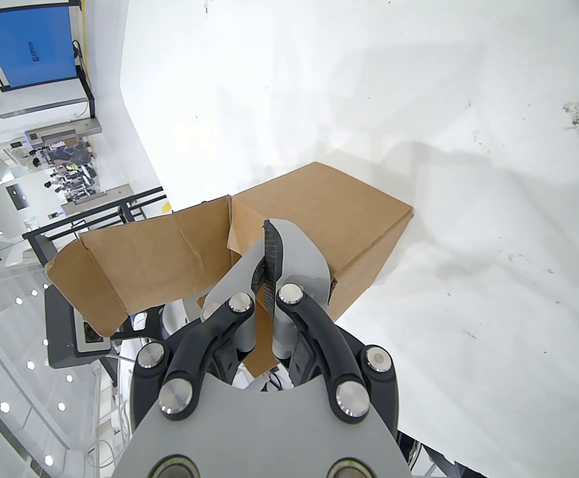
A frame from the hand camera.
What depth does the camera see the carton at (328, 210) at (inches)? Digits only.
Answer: 5.7
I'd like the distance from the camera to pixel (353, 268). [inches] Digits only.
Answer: 4.9
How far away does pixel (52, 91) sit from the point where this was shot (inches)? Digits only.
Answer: 103.0
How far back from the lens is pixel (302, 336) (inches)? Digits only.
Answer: 3.1
